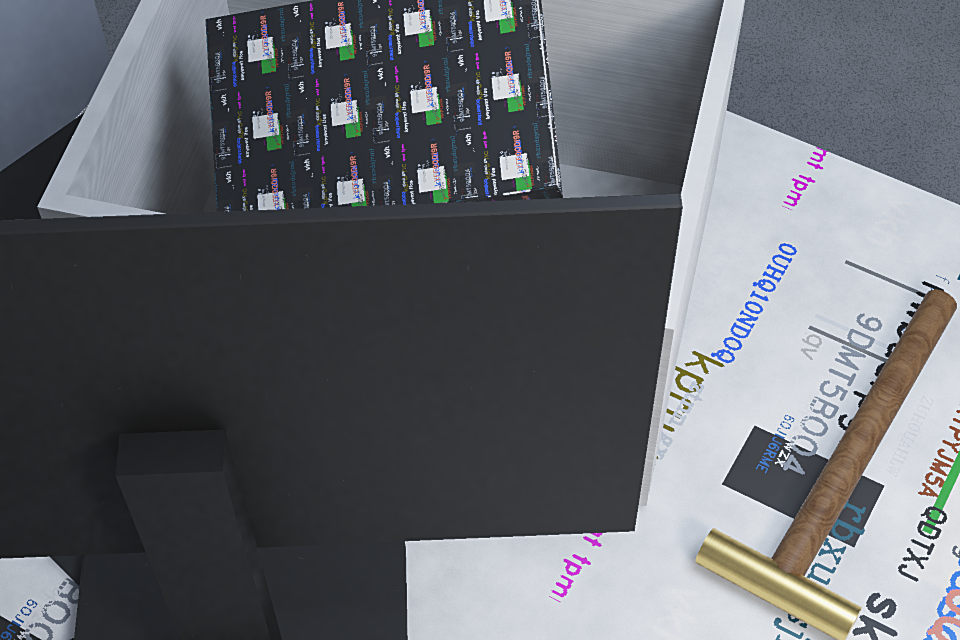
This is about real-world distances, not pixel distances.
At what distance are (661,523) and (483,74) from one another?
0.334 metres

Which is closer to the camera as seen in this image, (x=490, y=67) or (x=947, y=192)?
(x=490, y=67)

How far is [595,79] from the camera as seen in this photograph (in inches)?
48.15

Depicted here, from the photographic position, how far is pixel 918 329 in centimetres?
119.5

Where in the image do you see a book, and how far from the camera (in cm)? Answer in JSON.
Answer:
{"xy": [381, 104], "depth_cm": 106.8}

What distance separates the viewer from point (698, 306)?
48.80 inches

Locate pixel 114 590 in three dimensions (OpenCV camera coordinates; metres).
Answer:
(-0.245, 0.181, 1.097)

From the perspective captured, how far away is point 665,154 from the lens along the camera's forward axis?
1273mm

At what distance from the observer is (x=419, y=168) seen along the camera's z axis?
1.054 m

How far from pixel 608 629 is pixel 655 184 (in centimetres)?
38.0

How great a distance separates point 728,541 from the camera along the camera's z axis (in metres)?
1.099

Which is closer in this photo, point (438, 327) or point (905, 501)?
point (438, 327)

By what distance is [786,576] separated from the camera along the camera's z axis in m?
1.083

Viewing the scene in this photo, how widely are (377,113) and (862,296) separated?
0.415m

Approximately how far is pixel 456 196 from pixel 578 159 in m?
0.279

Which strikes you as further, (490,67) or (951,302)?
(951,302)

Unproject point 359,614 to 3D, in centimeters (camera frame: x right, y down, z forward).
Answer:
(-8.0, 19.5, 108.6)

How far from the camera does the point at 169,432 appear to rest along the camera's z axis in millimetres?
853
